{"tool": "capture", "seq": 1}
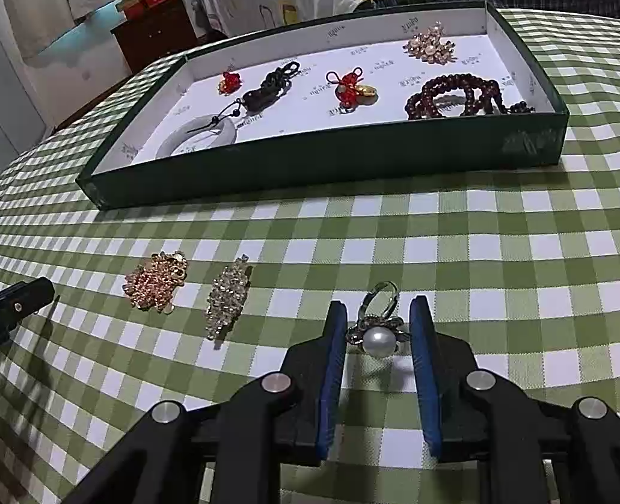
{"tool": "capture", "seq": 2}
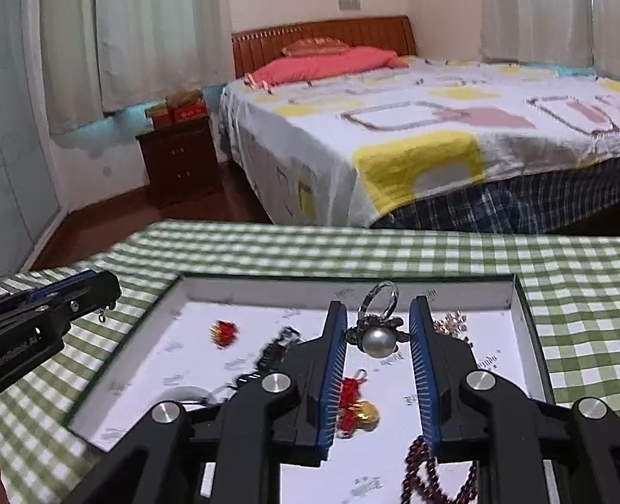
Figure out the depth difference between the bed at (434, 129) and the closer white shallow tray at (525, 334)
13.5 in
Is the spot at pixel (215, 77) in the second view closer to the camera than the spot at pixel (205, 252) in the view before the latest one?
no
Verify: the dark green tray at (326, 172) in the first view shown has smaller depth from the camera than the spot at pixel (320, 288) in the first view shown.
no
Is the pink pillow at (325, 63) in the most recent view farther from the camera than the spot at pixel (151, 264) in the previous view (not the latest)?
yes
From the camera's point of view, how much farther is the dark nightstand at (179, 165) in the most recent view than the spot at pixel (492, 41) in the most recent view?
17.6 in
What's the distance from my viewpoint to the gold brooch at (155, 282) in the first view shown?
7.5 in
